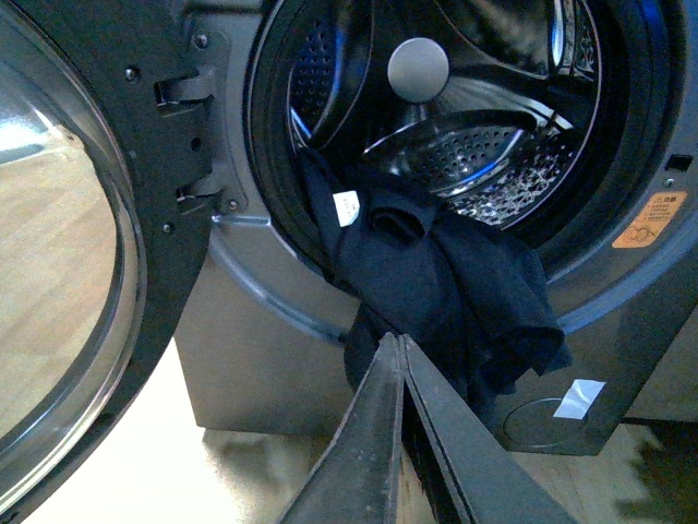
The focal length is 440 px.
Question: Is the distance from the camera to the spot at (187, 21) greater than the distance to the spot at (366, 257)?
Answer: no

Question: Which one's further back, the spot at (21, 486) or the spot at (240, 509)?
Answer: spot at (240, 509)

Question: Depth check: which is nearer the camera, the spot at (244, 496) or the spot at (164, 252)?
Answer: spot at (164, 252)

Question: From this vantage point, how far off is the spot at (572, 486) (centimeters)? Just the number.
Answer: 65.4

